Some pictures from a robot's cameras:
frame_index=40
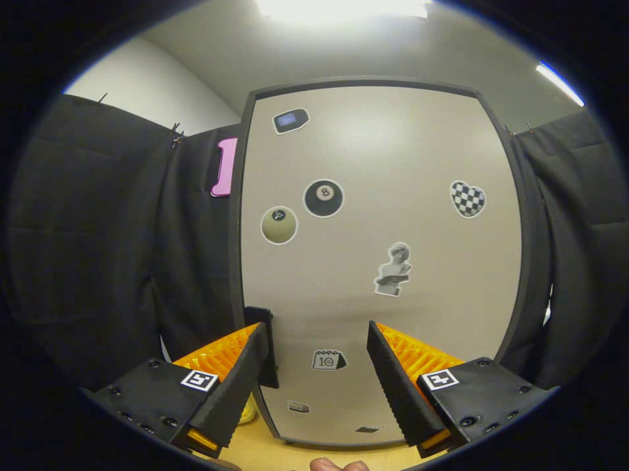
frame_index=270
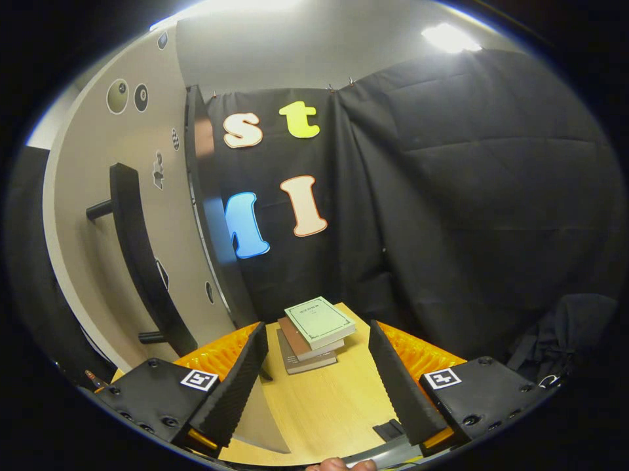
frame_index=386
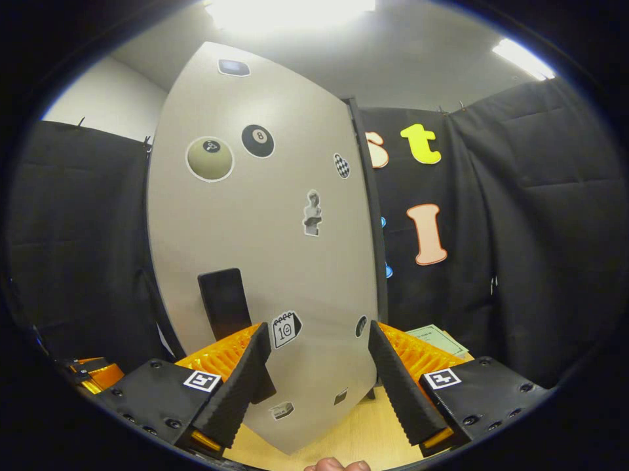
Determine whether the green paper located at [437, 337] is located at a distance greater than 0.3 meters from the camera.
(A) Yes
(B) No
A
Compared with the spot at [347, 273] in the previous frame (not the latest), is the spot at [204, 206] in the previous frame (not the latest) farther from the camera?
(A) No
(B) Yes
A
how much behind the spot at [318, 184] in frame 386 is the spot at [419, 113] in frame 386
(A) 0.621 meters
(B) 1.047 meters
A
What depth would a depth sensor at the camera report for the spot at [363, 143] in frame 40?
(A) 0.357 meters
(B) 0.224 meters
B
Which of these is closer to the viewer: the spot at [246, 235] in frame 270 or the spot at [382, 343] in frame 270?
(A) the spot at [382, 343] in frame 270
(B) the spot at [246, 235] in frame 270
A
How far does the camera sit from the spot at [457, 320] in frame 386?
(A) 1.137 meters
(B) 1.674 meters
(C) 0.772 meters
C
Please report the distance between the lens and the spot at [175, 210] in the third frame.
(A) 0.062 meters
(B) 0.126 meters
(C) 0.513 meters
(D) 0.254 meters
B
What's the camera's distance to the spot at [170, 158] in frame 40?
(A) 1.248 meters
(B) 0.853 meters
B
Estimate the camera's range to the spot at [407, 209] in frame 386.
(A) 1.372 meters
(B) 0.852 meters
B
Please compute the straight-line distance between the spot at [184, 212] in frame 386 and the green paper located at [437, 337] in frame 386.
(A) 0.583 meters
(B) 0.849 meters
B
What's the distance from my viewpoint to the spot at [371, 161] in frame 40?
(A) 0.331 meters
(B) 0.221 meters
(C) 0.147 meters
B
